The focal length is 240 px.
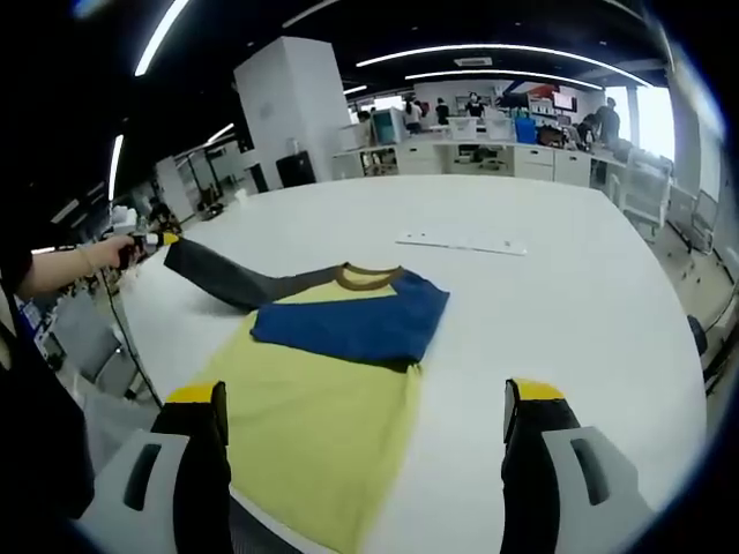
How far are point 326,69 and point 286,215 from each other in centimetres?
297.4

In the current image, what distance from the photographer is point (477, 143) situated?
178.1 centimetres

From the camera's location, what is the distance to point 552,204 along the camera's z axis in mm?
568

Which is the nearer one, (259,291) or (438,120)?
(259,291)

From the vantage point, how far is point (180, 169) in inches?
167.24

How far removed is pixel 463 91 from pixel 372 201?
5962 mm

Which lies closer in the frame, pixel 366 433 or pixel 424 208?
pixel 366 433

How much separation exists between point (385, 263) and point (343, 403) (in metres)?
0.301

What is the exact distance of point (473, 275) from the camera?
40.9cm

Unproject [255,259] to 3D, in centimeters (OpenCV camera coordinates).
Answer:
(-31.8, -5.6, 66.8)

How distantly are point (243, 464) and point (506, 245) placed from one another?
0.598 meters

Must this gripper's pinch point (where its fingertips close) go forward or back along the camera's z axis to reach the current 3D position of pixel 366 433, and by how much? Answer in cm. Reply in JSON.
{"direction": "forward", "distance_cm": 10.5}

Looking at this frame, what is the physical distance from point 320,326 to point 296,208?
742 mm

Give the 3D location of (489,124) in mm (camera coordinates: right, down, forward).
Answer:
(1163, -1439, 1735)

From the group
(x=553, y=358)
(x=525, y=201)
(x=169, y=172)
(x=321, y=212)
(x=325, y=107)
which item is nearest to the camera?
(x=553, y=358)

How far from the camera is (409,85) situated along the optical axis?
4.890 m

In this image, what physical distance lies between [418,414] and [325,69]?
3.706 meters

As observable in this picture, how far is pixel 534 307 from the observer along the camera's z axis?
0.313 m

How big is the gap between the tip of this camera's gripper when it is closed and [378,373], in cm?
18.1

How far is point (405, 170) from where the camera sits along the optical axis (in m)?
2.259

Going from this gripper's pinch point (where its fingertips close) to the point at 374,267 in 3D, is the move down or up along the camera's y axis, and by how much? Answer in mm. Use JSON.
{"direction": "up", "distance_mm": 78}

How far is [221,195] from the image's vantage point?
15.789 ft

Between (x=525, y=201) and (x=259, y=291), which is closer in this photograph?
(x=259, y=291)

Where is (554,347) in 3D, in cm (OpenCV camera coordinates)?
(25.7, 9.5, 24.7)

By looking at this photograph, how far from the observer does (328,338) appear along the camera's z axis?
36.1 cm

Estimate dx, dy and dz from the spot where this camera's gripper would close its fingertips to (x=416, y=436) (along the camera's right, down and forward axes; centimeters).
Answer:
(4.4, 11.6, 9.1)

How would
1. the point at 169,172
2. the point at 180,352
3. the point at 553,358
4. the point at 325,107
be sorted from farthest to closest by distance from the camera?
the point at 169,172
the point at 325,107
the point at 180,352
the point at 553,358
